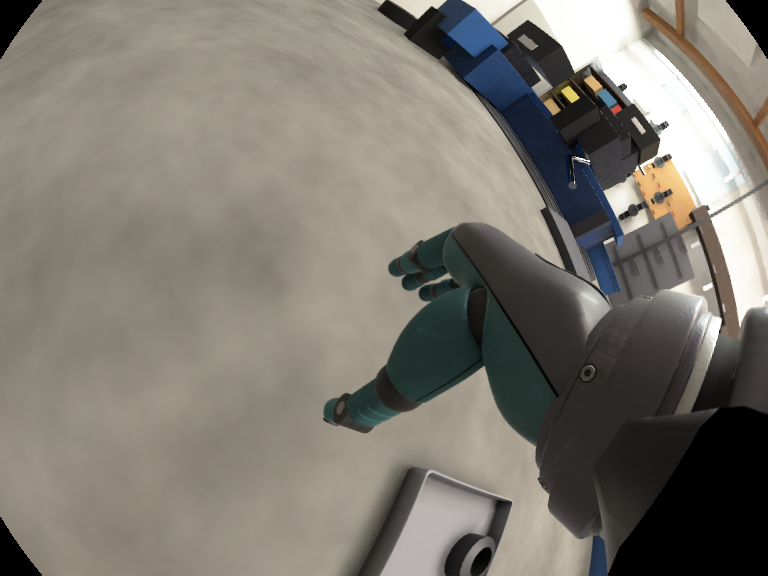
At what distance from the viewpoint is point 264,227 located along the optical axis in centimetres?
27.8

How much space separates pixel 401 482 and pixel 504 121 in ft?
8.236

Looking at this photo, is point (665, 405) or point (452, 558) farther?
point (452, 558)

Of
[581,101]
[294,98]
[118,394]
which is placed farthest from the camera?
[581,101]

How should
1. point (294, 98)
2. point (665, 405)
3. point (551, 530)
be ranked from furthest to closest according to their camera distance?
point (551, 530) → point (294, 98) → point (665, 405)

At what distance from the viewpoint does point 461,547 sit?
246mm

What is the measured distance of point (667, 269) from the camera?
6.693 ft

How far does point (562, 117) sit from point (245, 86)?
1885mm

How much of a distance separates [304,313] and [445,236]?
0.619 ft

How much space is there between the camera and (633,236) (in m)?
2.394

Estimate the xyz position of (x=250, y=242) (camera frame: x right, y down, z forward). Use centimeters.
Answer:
(-14.3, -4.9, 26.2)

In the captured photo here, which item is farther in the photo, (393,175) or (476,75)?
(476,75)

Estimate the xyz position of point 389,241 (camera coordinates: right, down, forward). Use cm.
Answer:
(0.8, -6.9, 39.4)

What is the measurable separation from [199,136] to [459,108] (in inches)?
46.60

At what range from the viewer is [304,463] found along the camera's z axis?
0.214 metres

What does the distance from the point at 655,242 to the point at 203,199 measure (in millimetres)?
4163

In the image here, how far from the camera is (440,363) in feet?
0.272

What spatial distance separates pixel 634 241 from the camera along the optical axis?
7.843 feet

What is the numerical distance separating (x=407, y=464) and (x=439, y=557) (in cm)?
17.5

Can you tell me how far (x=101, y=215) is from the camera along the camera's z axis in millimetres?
157

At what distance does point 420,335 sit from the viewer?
8.7 centimetres

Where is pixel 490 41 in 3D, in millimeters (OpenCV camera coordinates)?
(743, -1720, 1210)

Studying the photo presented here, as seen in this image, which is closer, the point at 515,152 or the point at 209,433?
the point at 209,433
